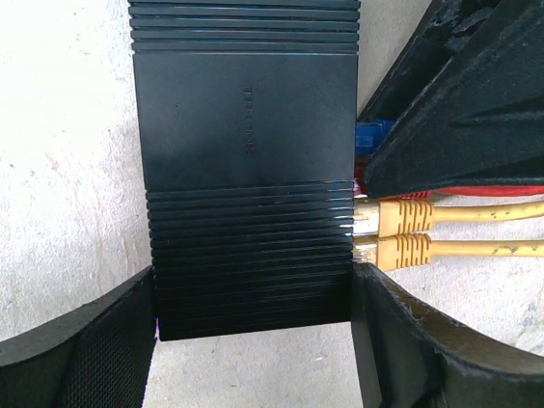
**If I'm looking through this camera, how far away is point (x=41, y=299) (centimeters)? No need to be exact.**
16 centimeters

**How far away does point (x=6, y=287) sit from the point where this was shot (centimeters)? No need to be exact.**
15 centimeters

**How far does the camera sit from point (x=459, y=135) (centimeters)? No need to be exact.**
12 centimeters

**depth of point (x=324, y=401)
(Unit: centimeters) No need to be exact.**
20 centimeters

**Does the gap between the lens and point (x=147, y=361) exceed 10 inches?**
nope

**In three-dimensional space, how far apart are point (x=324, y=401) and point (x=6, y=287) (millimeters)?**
146 millimeters

